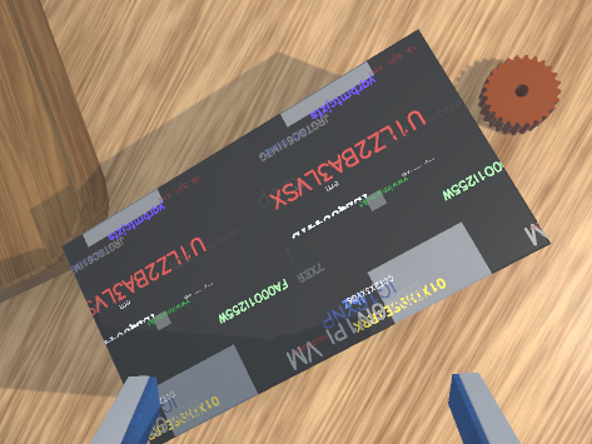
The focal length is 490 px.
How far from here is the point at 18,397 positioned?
32.2 centimetres

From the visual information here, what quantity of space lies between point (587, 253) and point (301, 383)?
0.562ft

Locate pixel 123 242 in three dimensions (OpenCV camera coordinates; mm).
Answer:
(-71, 8, 202)

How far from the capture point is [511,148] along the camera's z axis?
10.34 inches

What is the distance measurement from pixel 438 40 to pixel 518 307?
0.15 m

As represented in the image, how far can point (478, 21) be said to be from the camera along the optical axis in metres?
0.27

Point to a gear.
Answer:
(525,84)

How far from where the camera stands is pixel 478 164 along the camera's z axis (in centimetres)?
17.2

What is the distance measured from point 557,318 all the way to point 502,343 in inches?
1.22

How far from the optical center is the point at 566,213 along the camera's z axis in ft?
0.83

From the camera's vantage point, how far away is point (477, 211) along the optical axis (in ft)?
0.56

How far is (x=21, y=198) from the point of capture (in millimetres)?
327

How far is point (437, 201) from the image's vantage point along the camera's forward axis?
0.17m

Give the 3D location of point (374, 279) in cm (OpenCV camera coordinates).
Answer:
(2.9, 2.1, 17.8)

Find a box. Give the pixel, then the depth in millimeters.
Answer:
(302, 238), 185 millimeters

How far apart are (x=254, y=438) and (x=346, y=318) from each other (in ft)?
0.48
